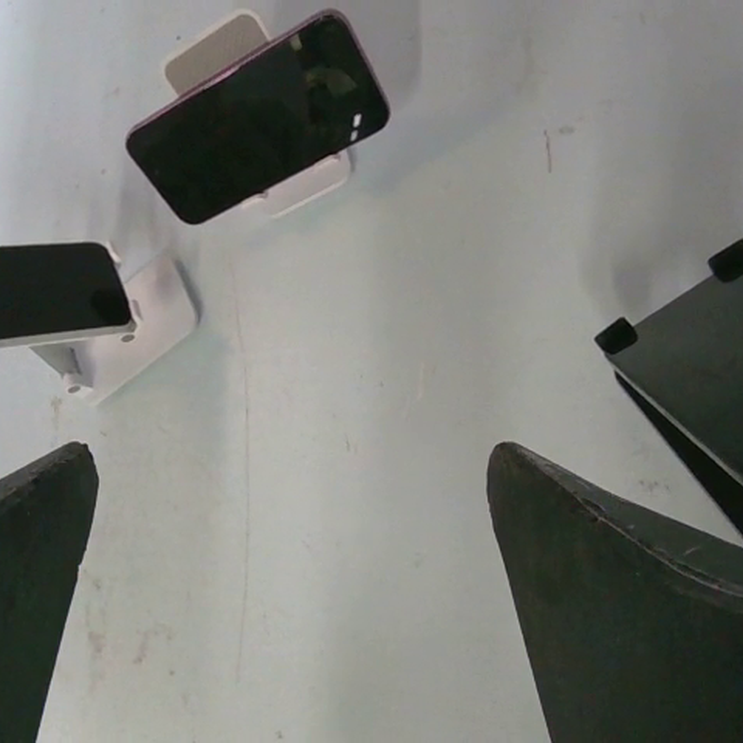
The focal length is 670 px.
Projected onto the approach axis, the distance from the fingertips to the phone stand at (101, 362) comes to 22.7 centimeters.
